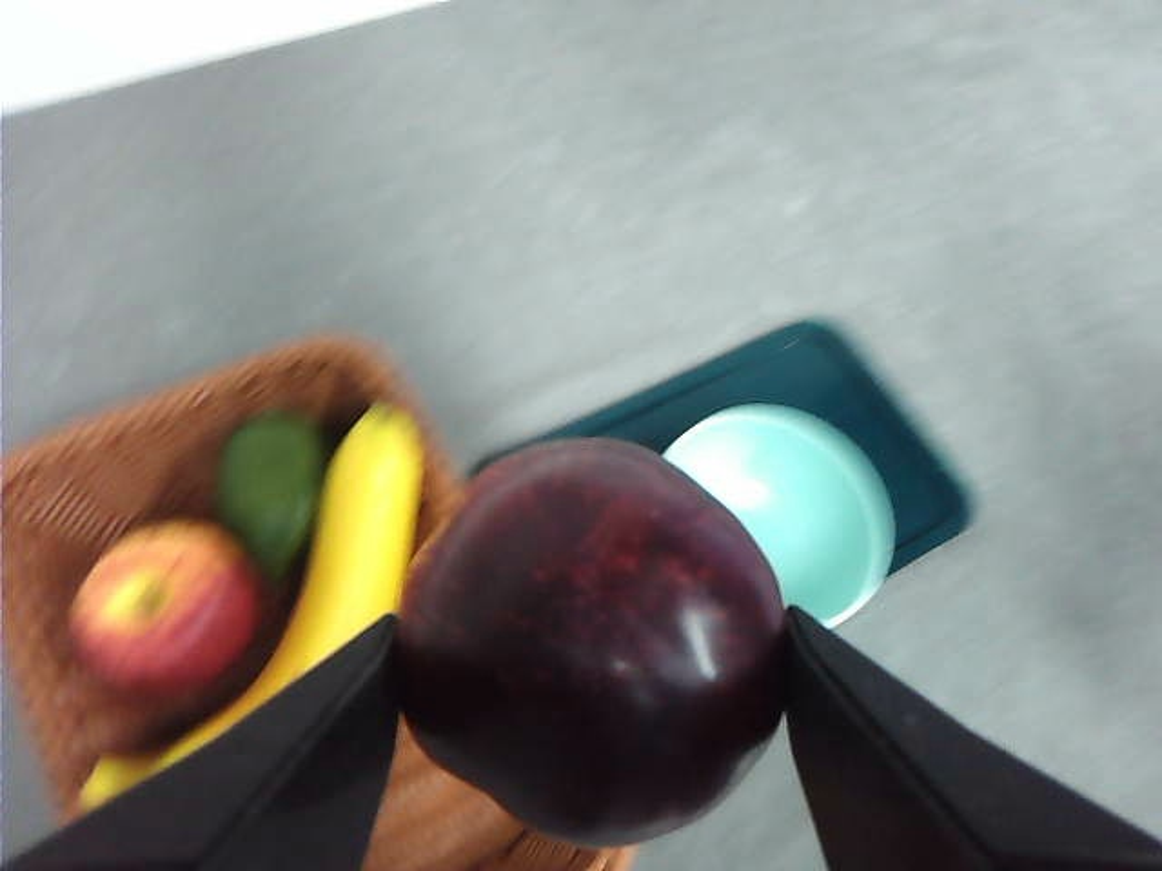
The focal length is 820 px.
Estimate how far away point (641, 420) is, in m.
0.496
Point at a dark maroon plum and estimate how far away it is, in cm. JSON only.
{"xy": [590, 643], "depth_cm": 10.2}
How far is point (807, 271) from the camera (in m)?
0.564
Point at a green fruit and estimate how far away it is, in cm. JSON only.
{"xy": [275, 487], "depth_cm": 38.4}
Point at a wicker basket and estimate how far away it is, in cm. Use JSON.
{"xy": [109, 472], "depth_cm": 39.1}
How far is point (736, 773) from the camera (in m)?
0.109
